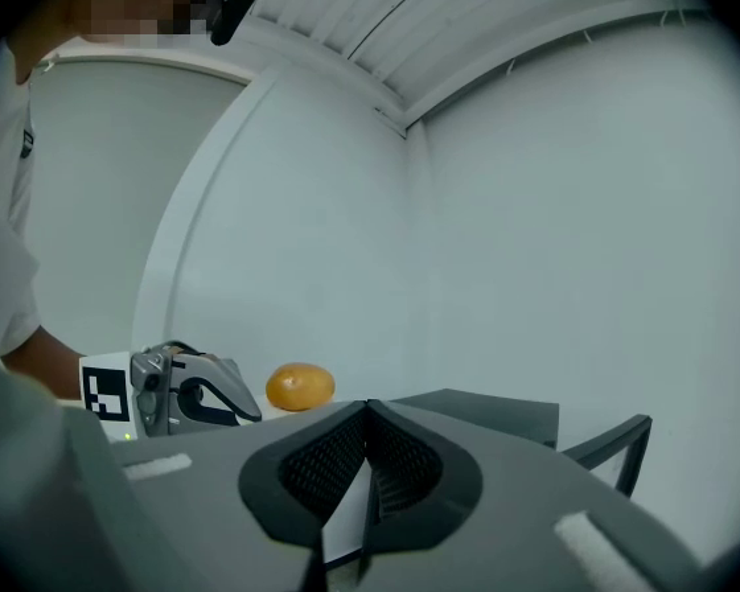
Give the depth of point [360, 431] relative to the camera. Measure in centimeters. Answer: 9 cm
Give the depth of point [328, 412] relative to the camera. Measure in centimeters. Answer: 9 cm
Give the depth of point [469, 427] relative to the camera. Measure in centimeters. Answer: 7 cm
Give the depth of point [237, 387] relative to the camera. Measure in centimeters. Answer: 17 cm
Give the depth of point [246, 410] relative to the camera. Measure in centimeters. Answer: 17 cm
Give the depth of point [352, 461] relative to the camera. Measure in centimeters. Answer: 8 cm
